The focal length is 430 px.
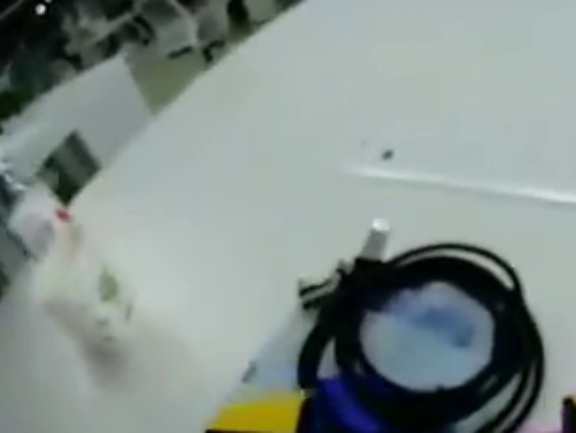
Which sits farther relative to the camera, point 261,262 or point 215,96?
point 215,96

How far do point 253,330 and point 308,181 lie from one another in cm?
13.6

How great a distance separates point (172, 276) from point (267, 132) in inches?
7.23

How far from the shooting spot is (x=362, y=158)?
33.5 centimetres

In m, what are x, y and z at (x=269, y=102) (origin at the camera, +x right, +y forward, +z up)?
(-0.026, 0.506, 0.135)

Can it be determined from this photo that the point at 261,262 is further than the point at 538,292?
Yes

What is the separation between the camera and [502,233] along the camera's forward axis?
22.1 centimetres

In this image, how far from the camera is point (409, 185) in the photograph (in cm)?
28.7

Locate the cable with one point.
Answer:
[421,349]

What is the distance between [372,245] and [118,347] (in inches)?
8.99

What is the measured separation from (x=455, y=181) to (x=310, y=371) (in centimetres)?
15.9

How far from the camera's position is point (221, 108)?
1.873ft

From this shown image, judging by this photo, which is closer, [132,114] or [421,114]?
[421,114]

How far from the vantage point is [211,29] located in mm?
3106

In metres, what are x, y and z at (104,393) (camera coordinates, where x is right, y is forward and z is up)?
(-0.154, 0.294, -0.131)

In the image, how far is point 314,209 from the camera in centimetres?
31.8

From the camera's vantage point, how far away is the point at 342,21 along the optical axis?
0.638 metres

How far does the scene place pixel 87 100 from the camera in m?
1.808
